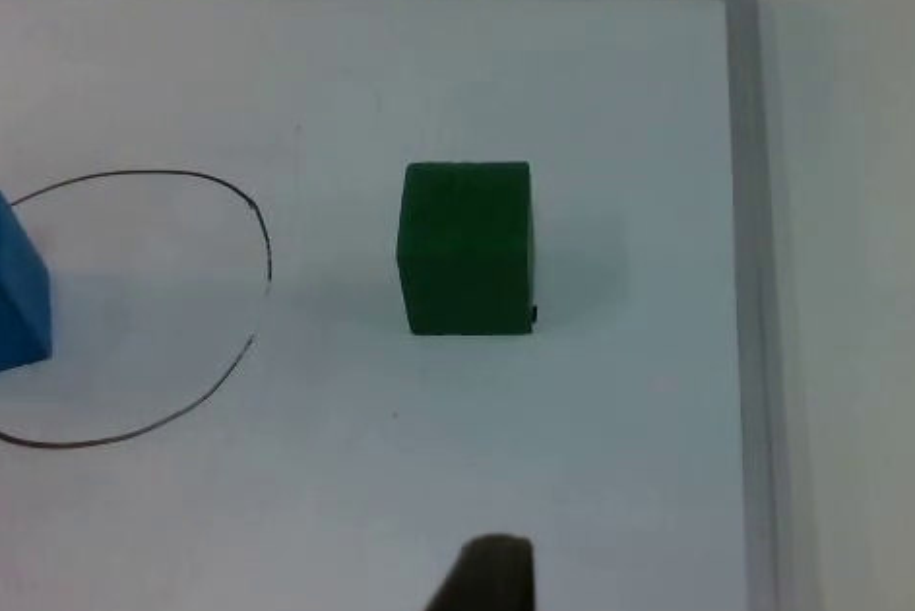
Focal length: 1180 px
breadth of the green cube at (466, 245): 50mm
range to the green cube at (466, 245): 431mm
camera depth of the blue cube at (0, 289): 430mm
